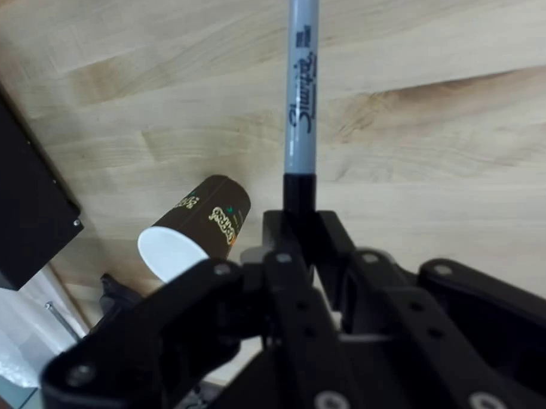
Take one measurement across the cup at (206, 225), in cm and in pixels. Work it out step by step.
Physical size ≈ 12.7 cm
Edge pixels: (152, 271), (246, 193)
Size in pixels = √((246 − 152)² + (271 − 193)²) = 122 px
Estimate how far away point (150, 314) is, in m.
0.101
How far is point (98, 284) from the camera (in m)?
0.807
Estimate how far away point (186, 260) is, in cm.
41.3
